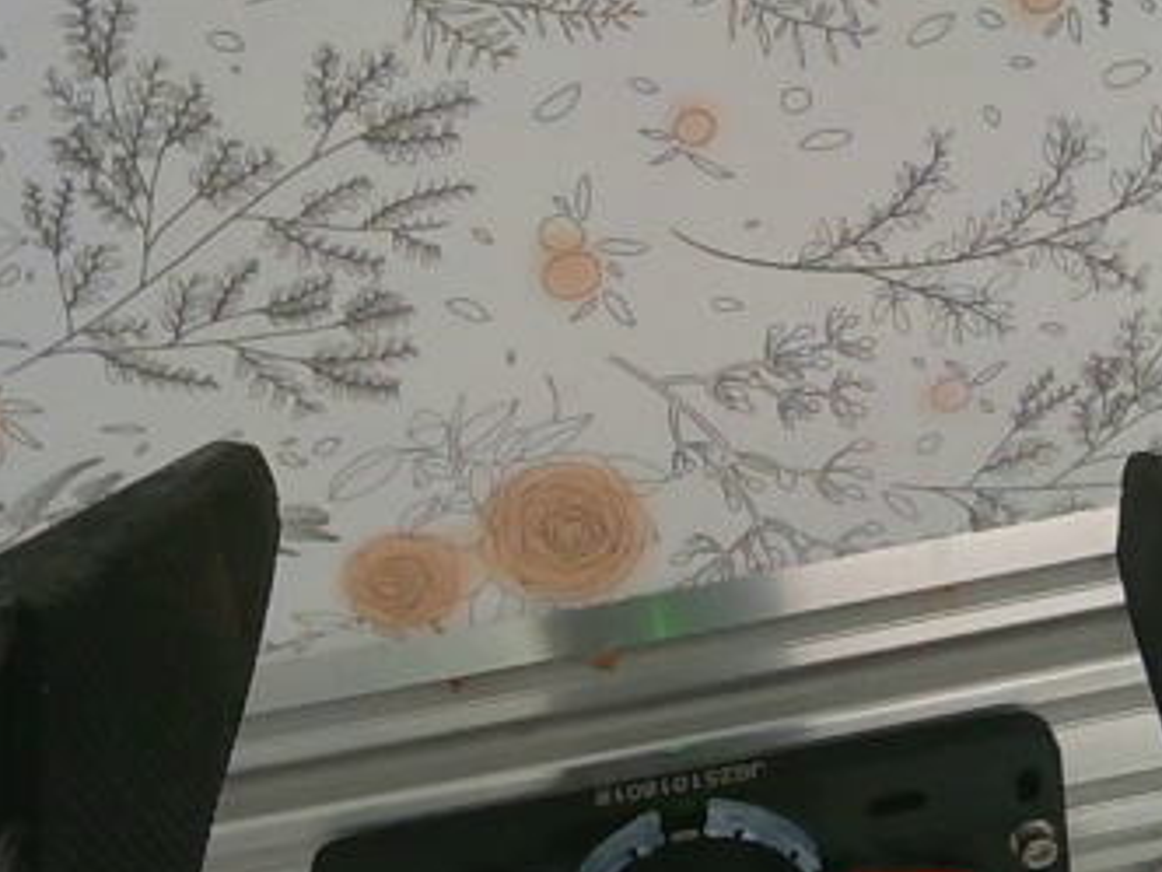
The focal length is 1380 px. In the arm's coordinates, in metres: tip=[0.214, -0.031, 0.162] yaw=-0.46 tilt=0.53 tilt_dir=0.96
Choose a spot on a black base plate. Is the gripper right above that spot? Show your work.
Black base plate: at (939, 793)
Spot straight below the gripper: (635, 147)
Error right in the image ≈ 0.075 m
Error up in the image ≈ -0.172 m
Image right, in the arm's axes = (cos(yaw), sin(yaw)) = (cos(-0.46), sin(-0.46)) = (0.896, -0.444)
Image up, in the arm's axes = (-sin(yaw), cos(yaw)) = (0.444, 0.896)
Move = error right × image right + error up × image up = 0.075 × (0.896, -0.444) + (-0.172) × (0.444, 0.896) = (-0.009, -0.187) m
Target = tip + move = (0.214, -0.031) + (-0.009, -0.187) = (0.205, -0.218) m
Distance to move = √((-0.009)² + (-0.187)²) = 0.187 m
Lined up (within 0.02 m)? 0.187 ≥ 0.02, so no
